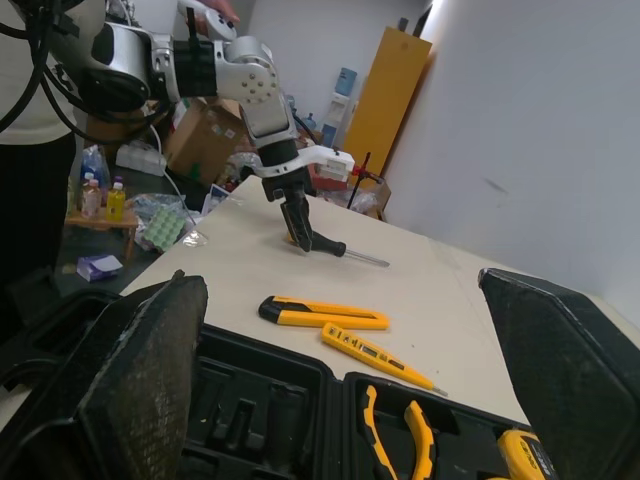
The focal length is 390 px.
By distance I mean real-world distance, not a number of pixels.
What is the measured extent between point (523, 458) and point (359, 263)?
30.9cm

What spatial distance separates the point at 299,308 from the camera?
1.213 feet

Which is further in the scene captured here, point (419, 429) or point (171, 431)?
point (419, 429)

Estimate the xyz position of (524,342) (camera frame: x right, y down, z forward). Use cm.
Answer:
(4.2, 2.0, 7.9)

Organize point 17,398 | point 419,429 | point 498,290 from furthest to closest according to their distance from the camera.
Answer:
point 419,429
point 17,398
point 498,290

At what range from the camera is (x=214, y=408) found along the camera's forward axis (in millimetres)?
236

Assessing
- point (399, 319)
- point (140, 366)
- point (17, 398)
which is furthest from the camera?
point (399, 319)

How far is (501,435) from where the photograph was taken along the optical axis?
0.914ft

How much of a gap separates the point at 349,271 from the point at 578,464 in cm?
43.4

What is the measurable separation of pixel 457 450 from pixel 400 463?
0.150 feet

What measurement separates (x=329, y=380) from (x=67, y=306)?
17.8cm

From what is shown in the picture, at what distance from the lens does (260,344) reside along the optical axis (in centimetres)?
27.9

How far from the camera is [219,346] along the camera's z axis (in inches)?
10.83

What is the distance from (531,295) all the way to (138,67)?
15.60 inches

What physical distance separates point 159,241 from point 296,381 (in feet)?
4.833

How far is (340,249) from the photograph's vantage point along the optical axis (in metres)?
0.521

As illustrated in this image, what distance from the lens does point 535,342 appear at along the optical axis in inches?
2.98

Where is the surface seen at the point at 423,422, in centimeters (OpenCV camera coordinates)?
(7.1, 11.9, 26.1)

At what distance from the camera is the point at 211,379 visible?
257mm

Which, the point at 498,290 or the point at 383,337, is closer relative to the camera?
the point at 498,290

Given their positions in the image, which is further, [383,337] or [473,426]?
[383,337]

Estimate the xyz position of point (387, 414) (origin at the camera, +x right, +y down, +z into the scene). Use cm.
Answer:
(5.0, 12.2, 28.0)

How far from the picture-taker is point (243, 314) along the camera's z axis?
35.0 cm
